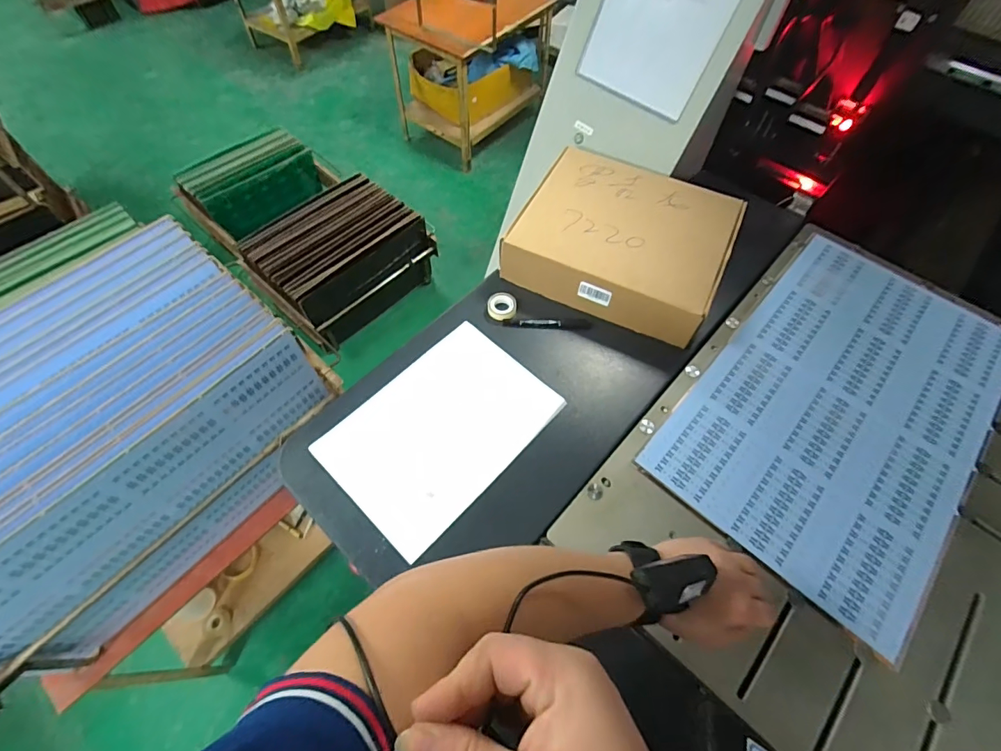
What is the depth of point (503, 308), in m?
0.717
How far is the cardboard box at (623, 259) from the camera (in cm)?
74.4
